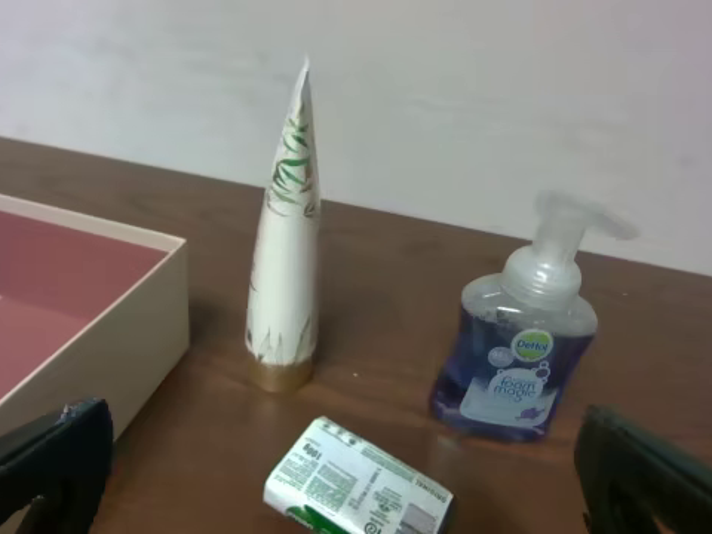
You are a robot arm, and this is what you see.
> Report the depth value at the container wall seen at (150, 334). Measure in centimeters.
Around 28.4 cm.
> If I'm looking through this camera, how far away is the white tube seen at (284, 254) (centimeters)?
Roughly 27.8 cm.
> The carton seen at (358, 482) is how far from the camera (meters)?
Around 0.246 m.
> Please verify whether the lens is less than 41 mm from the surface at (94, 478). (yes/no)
No.
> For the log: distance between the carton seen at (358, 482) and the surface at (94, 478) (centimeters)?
roughly 17.9 cm
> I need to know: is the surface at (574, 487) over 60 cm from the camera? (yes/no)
No.
